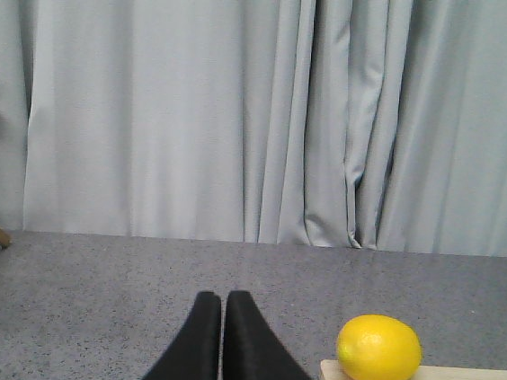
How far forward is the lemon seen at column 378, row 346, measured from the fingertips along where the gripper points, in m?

0.228 m

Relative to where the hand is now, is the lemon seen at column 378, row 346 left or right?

right

